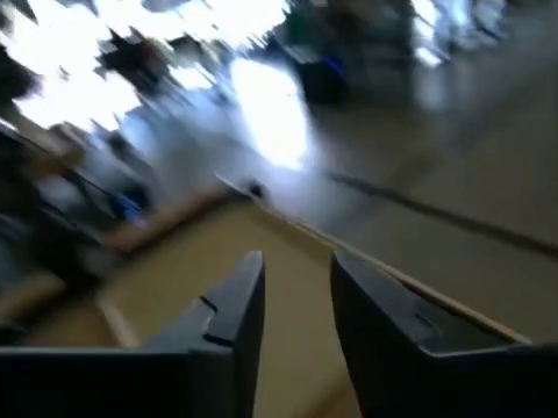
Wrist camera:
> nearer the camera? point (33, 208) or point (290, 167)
point (33, 208)
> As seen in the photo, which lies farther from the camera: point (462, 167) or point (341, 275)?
point (462, 167)
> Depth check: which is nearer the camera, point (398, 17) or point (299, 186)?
point (299, 186)
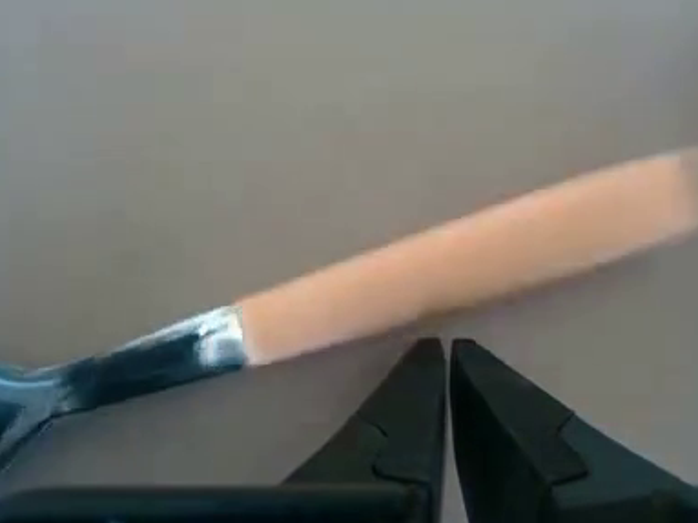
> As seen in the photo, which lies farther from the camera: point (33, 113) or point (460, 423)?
point (33, 113)
